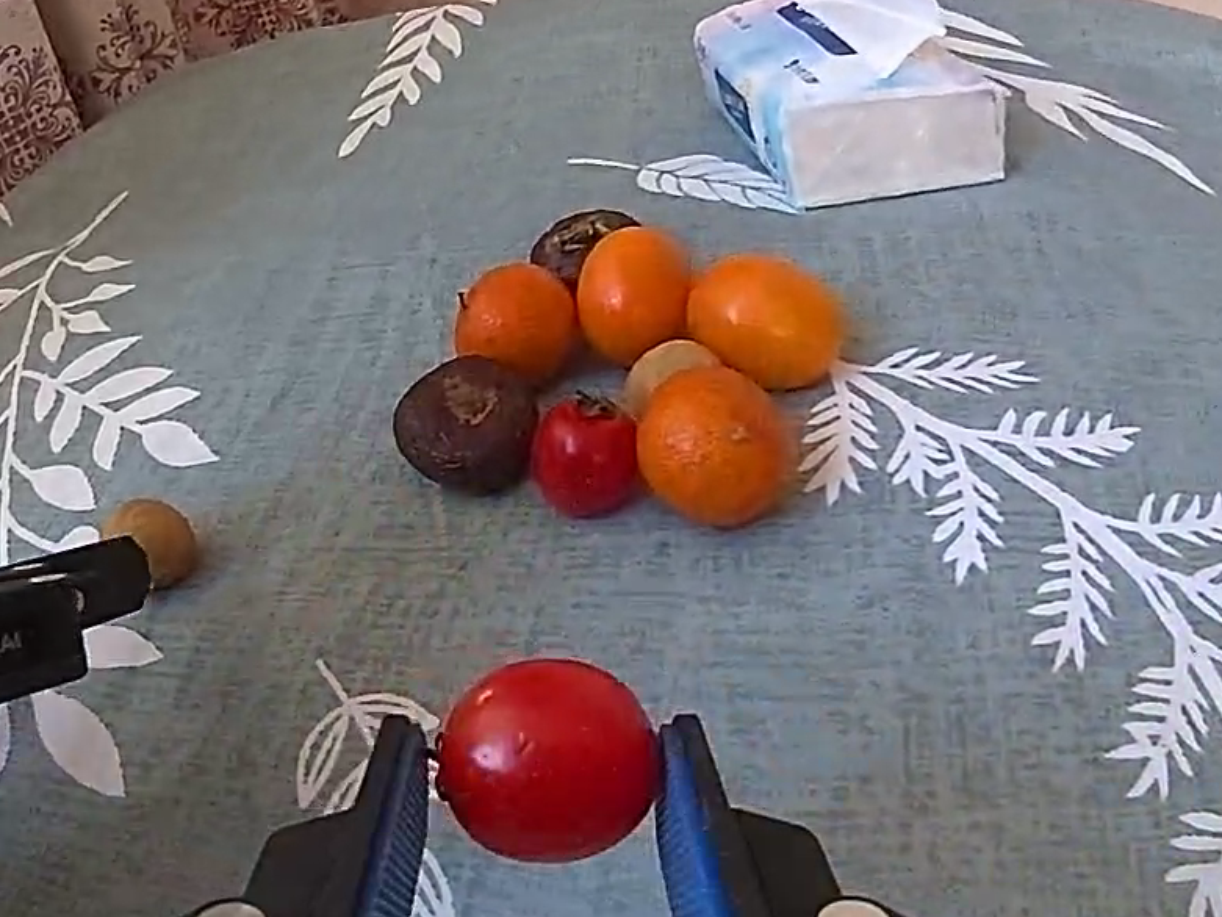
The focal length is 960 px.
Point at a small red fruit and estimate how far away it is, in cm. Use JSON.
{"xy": [546, 755], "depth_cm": 11.2}
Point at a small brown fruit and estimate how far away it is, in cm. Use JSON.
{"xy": [468, 417], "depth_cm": 25.8}
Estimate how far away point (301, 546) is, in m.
0.262
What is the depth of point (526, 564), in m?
0.242
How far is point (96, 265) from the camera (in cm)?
42.4
